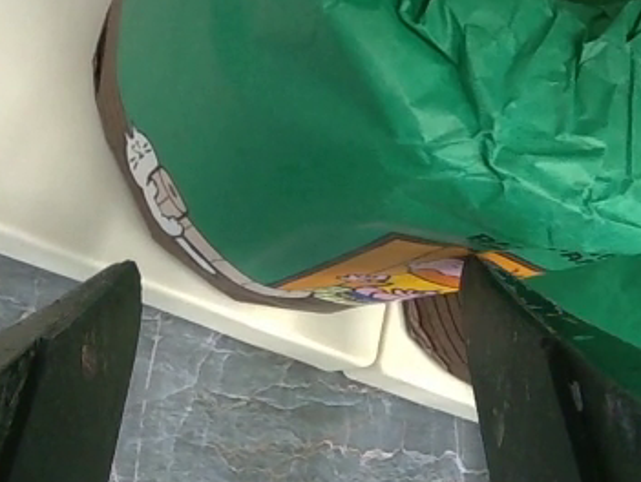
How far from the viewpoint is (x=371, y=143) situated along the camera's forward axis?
0.357ft

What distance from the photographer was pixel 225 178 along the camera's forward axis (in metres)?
0.145

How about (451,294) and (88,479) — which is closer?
(88,479)

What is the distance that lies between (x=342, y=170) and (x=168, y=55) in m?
0.050

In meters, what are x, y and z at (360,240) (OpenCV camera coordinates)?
(0.008, 0.000, 0.135)

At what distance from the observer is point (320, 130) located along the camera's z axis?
11.5cm

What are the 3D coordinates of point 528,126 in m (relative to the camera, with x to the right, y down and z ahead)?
(0.031, -0.017, 0.107)

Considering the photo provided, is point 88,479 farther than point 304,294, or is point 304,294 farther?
point 304,294

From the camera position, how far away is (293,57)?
11.0cm

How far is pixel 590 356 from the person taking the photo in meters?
0.095

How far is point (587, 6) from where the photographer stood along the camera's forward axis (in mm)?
120

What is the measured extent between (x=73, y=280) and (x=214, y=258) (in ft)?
0.181

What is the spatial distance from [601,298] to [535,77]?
0.342 feet

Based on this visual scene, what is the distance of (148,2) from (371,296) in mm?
89

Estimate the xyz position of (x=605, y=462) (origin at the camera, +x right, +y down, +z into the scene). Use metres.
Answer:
(0.032, 0.025, 0.082)

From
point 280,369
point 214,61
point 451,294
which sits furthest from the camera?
point 280,369

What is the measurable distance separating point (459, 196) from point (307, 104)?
28 millimetres

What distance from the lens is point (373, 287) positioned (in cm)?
17.2

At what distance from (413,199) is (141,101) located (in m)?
0.076

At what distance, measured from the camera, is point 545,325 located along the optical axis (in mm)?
106

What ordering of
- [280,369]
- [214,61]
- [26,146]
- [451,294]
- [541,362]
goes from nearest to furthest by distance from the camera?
1. [541,362]
2. [214,61]
3. [26,146]
4. [451,294]
5. [280,369]

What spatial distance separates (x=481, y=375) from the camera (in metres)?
0.136

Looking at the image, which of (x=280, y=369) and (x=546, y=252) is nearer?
(x=546, y=252)
